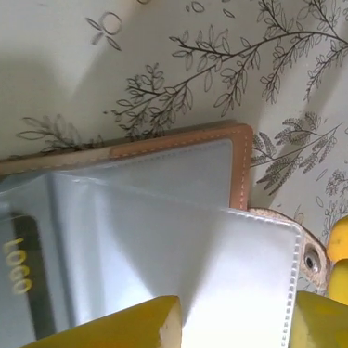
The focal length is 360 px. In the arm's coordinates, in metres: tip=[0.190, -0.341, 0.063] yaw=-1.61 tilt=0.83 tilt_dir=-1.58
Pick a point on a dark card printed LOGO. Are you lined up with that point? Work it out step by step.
Dark card printed LOGO: pixel (21, 266)
Spot straight below the gripper: (228, 307)
Offset right in the picture: about -0.036 m
Offset up in the picture: about 0.016 m
Picture right, in the arm's axes = (cos(yaw), sin(yaw)) = (cos(-1.61), sin(-1.61)) = (-0.039, -0.999)
Picture up, in the arm's axes = (-sin(yaw), cos(yaw)) = (0.999, -0.039)
Move = offset right * picture right + offset up * picture up = -0.036 * (-0.039, -0.999) + 0.016 * (0.999, -0.039) = (0.017, 0.035) m
New position = tip + move = (0.190, -0.341) + (0.017, 0.035) = (0.207, -0.306) m
Distance to move = sqrt(0.017^2 + 0.035^2) = 0.039 m
Lined up (within 0.02 m)? 0.039 >= 0.02, so no
